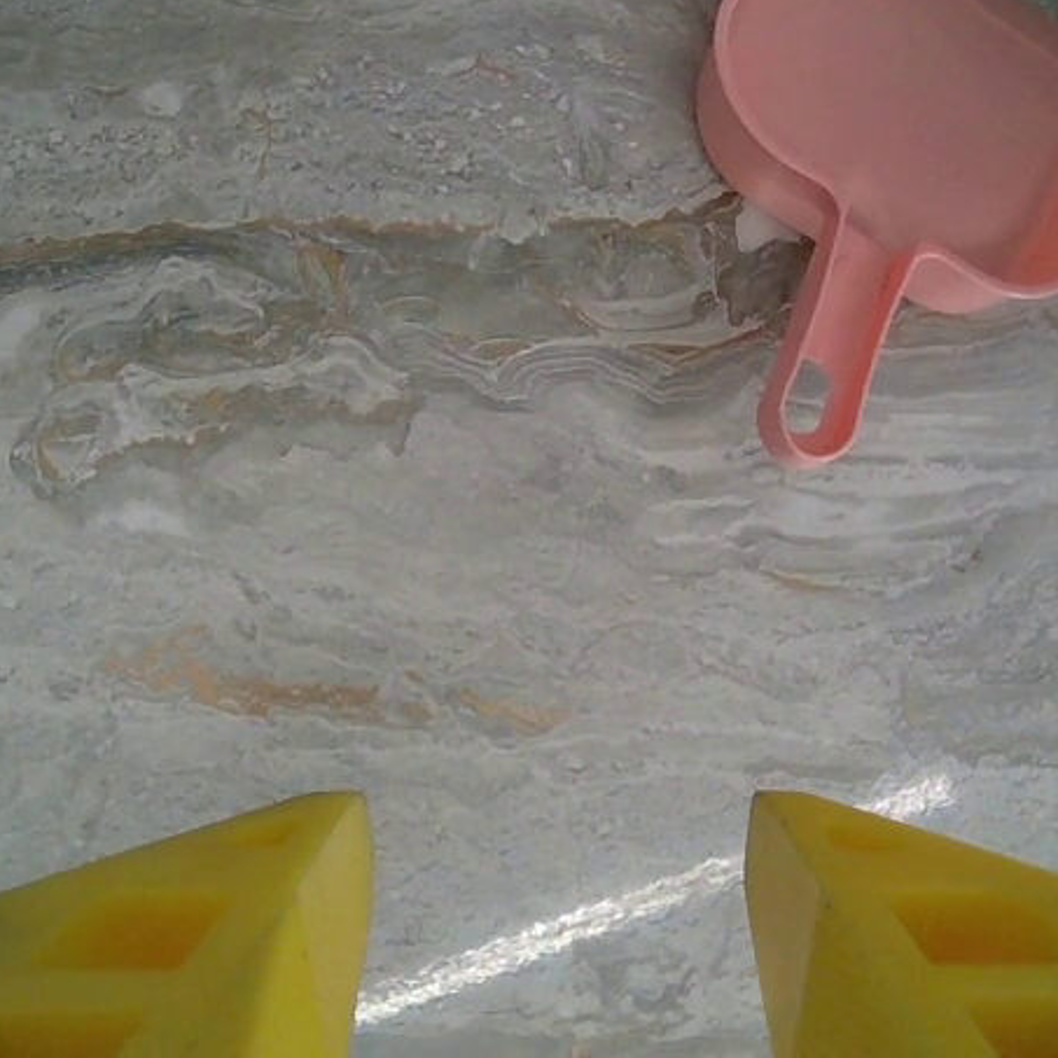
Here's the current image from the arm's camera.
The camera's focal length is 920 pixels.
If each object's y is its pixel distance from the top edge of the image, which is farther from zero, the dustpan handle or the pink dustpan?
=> The dustpan handle
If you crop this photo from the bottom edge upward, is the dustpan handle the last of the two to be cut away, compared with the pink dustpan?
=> No
